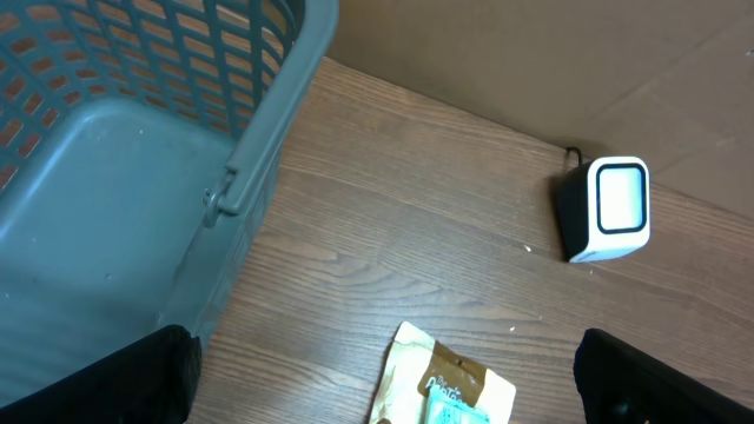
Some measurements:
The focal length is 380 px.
Which one's closer to the fingers, the crinkled packet at x=422, y=365 or the grey basket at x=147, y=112?
Answer:
The crinkled packet.
